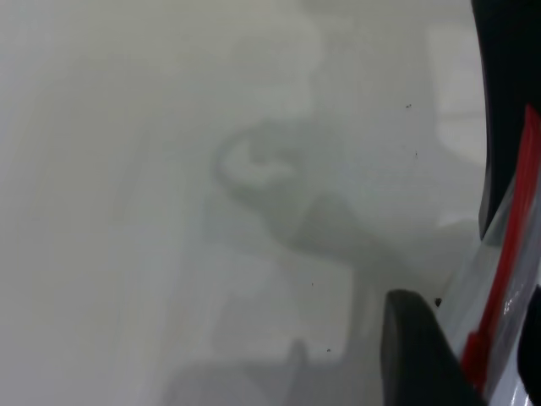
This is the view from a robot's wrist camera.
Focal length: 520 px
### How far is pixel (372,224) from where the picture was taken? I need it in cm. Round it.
~27 centimeters.

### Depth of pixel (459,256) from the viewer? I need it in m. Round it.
~0.26 meters.

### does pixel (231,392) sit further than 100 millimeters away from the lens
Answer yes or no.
Yes.

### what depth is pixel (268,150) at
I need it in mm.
~280 millimeters.

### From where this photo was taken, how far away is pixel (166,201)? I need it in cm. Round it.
~27 centimeters.

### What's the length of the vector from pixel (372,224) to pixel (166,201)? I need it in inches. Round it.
~4 inches.

